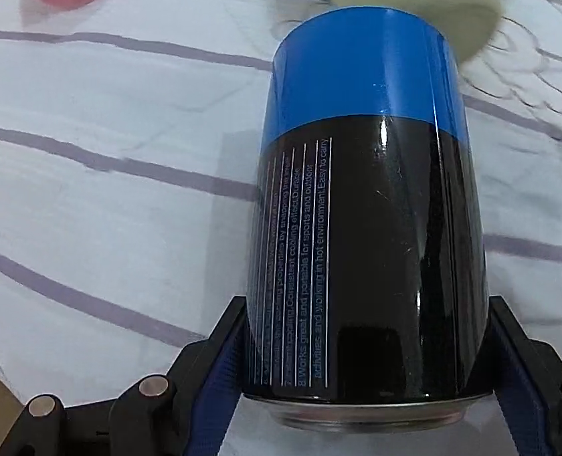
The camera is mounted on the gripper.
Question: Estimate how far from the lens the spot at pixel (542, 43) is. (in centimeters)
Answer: It's about 18.5 cm away.

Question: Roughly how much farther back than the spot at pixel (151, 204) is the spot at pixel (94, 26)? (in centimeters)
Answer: 4.4 cm more distance.

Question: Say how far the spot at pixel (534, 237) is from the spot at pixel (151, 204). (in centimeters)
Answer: It comes to 15.3 cm.

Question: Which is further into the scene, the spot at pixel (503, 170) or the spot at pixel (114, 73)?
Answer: That would be the spot at pixel (114, 73).

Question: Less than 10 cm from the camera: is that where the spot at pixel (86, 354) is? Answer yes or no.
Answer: No.

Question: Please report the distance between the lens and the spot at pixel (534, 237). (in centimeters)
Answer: Roughly 14.3 cm from the viewpoint.

